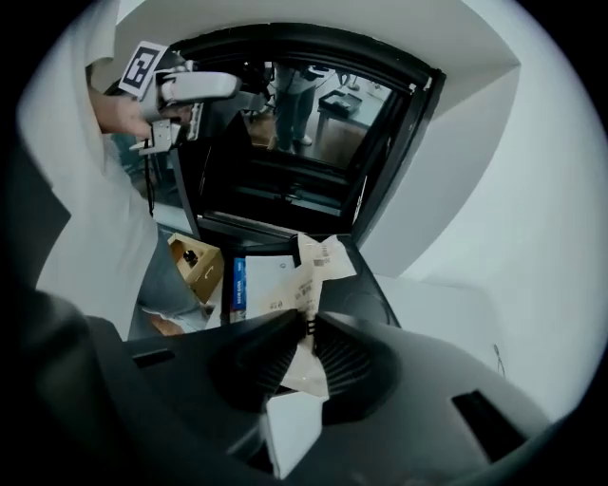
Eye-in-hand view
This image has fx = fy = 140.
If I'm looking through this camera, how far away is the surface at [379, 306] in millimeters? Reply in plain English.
Roughly 210 mm from the viewpoint.

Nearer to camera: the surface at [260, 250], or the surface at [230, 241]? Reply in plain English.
The surface at [260, 250] is the nearer one.

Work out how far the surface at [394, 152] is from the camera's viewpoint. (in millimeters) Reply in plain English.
Close to 388 mm.

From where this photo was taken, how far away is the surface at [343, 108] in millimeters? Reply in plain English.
Close to 793 mm.

